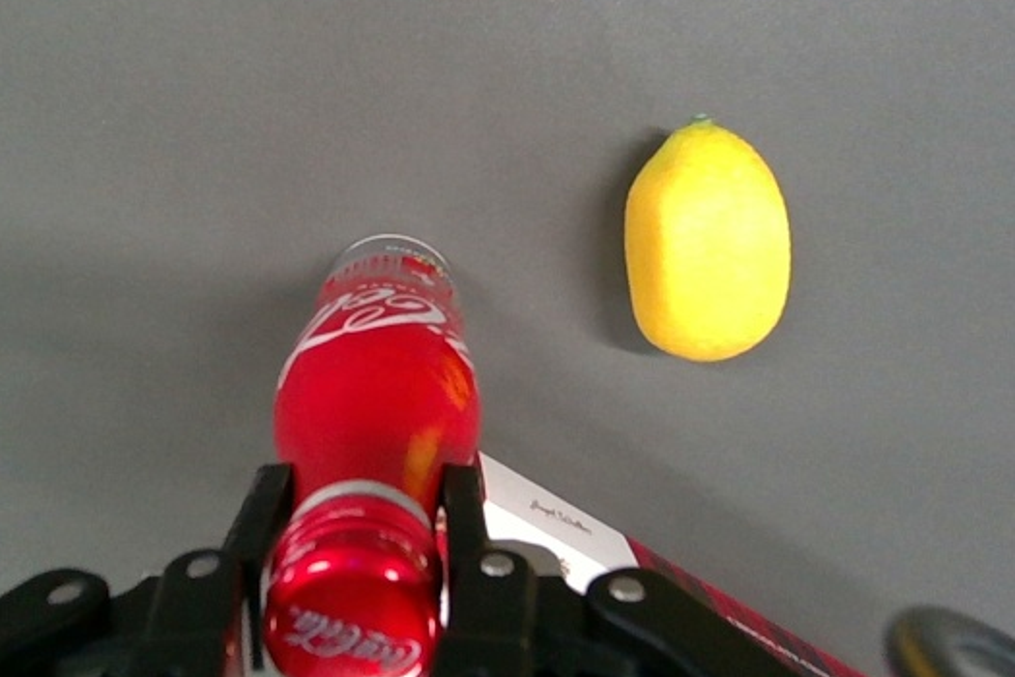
### Vertically in the frame, which direction is the bottle from the yellow lemon: down or up?
down

### Horizontally in the image, is the yellow lemon on the left or the right of the bottle?
right

### Is the yellow lemon narrow enough to fit in the gripper, which opens to 10 centimetres? Return a boolean.
true

